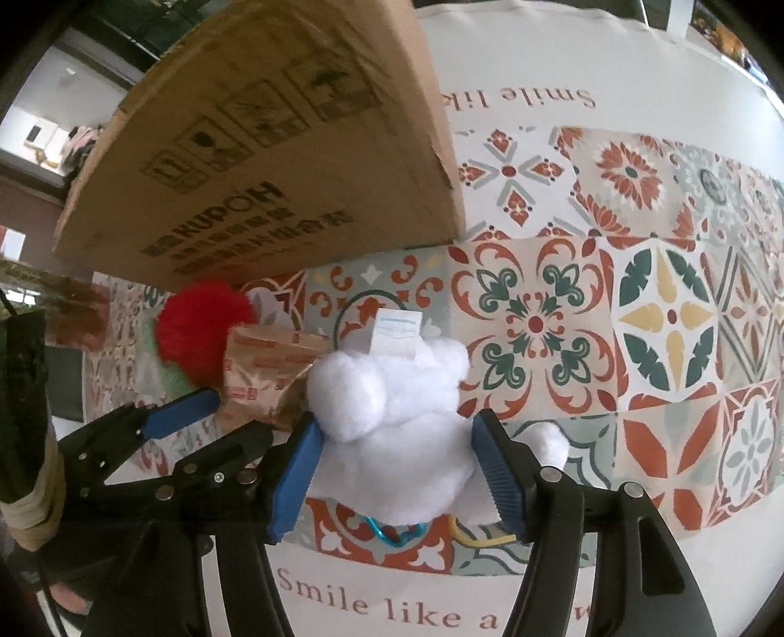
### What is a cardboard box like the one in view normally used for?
packing and shipping goods

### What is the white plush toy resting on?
the patterned tablecloth

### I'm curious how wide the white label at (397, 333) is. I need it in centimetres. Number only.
1.8

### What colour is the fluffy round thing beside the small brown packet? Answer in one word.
Red

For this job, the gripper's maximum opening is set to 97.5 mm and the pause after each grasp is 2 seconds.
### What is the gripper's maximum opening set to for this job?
97.5 mm

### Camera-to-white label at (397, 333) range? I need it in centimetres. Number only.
11.5

